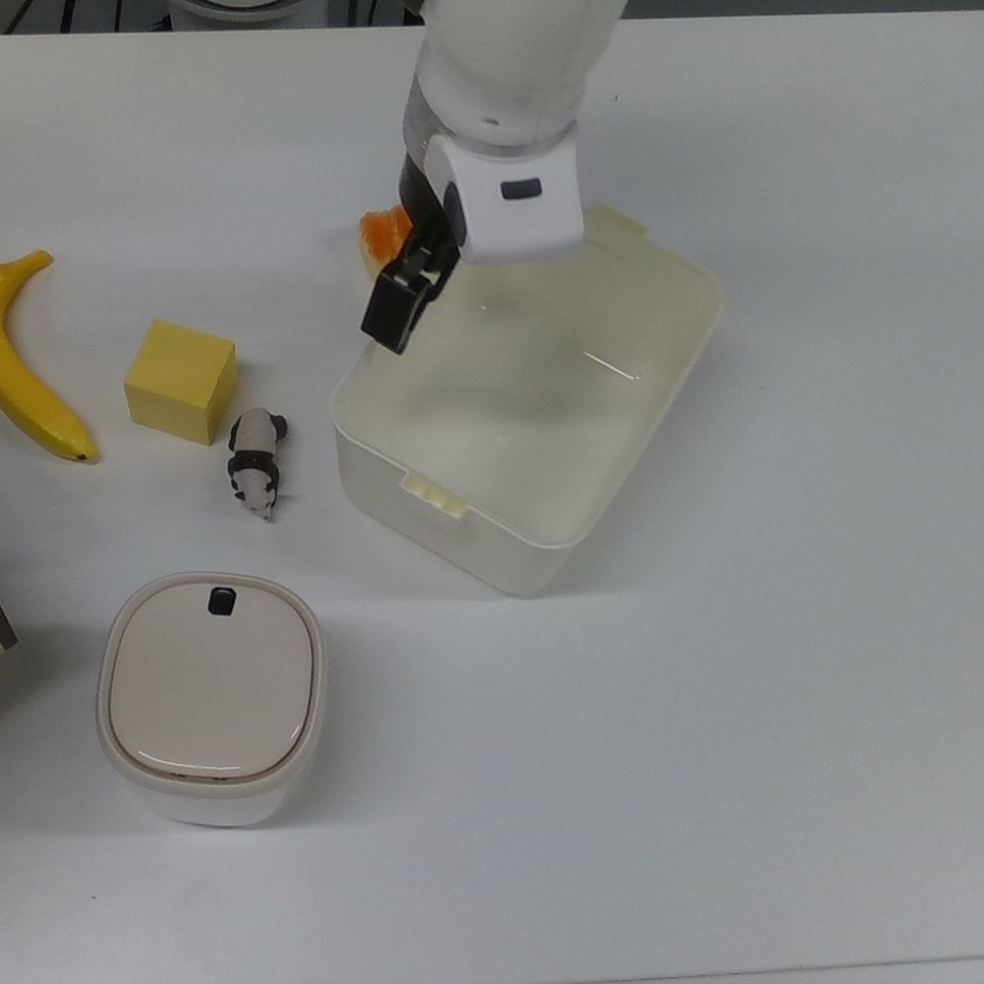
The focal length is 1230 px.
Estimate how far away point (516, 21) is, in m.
0.543
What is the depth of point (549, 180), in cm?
63.3
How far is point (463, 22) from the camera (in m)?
0.562
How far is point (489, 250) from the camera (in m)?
0.628
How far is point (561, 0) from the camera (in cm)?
53.2
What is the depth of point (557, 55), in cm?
56.1
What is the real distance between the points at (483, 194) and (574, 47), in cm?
9.1
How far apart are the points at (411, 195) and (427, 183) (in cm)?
2.5
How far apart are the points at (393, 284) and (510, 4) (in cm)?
21.0
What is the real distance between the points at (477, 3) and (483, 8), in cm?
0.4
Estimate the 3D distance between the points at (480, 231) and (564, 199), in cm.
4.9
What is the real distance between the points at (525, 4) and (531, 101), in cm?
6.4
